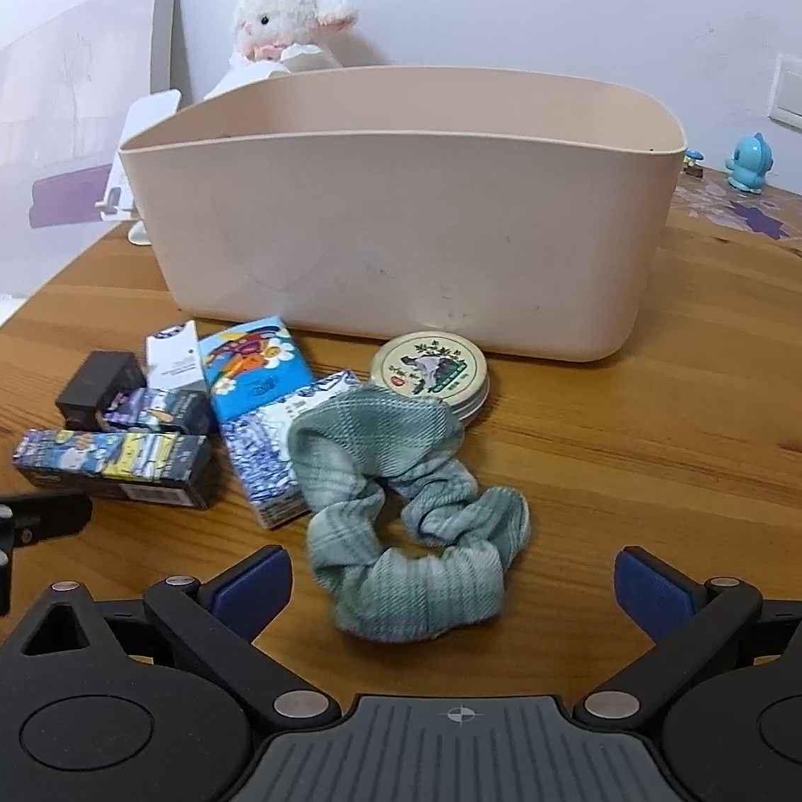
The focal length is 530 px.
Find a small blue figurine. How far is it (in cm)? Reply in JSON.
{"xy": [750, 161], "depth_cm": 46.1}
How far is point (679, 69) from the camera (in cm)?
46.0
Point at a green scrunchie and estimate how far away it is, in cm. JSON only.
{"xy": [408, 520], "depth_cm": 18.4}
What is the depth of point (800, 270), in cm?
36.5
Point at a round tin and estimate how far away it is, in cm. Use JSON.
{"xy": [429, 369], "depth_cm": 23.0}
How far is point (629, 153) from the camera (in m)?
0.168
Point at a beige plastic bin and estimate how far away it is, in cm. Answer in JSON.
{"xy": [408, 216], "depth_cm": 20.2}
